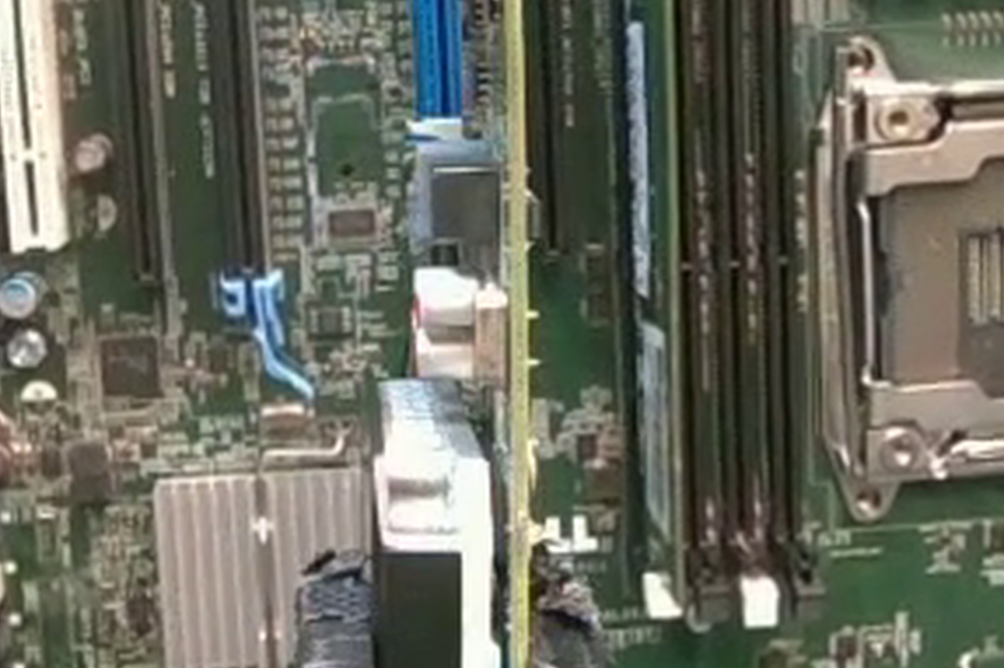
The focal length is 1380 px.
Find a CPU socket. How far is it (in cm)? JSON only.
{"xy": [988, 208], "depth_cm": 28.7}
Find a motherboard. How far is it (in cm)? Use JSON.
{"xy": [949, 424], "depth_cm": 28.8}
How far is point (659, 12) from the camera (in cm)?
25.3
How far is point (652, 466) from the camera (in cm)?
27.5
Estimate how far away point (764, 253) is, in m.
0.28
